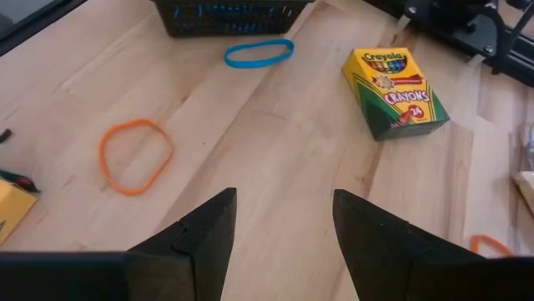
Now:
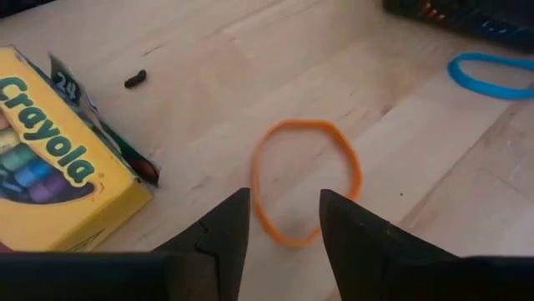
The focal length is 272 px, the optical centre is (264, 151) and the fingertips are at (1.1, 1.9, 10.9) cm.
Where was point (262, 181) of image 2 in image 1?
[109, 167]
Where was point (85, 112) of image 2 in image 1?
out of view
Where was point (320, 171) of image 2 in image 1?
[146, 149]
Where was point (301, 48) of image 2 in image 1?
[118, 80]
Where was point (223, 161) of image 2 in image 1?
[80, 164]
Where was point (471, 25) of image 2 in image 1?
[228, 29]
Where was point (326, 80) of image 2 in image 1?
[140, 94]
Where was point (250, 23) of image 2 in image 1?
[79, 75]
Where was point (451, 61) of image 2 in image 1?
[225, 55]
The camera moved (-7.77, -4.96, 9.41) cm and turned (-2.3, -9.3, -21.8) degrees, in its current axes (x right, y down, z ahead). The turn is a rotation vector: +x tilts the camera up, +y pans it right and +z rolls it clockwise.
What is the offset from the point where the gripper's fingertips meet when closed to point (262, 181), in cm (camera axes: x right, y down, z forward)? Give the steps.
Same point in image 1: (109, 167)
Lens distortion: small
With the camera's turn undone = (109, 167) rotated by (2.3, 9.3, 21.8) degrees = (168, 109)
Parallax in x = 168 - 262 = -94 px
Pixels from centre = 168 - 264 = -96 px
Depth = (focal length * move right - pixels from centre * move ahead) / parallax = (272 * (-7.77) - (-96) * 9.41) / (-94) = (-2113.44 - (-903.36)) / (-94) = -1210.08 / (-94) = 12.9 cm
Right of the camera = (x - centre x) * depth / focal length = (262 - 264) * 12.9 / 272 = -0.1 cm
Down from the camera = (y - centre y) * depth / focal length = (181 - 151) * 12.9 / 272 = 1.4 cm
From the fingertips = (right, down, depth) - fingertips = (-0.1, 1.4, 12.9) - (1.1, 1.9, 10.9) = (-1.2, -0.5, 2.0) cm
Between the fingers? no
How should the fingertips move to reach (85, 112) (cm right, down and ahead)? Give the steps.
Same point in image 1: out of view, so can't triangulate
Depth by eye ~ 10.5 cm
Right of the camera = (x - centre x) * depth / focal length = (85 - 264) * 10.5 / 272 = -6.9 cm
Down from the camera = (y - centre y) * depth / focal length = (112 - 151) * 10.5 / 272 = -1.5 cm
From the fingertips = (right, down, depth) - fingertips = (-6.9, -1.5, 10.5) - (1.1, 1.9, 10.9) = (-8.0, -3.4, -0.4) cm
Between the fingers? no
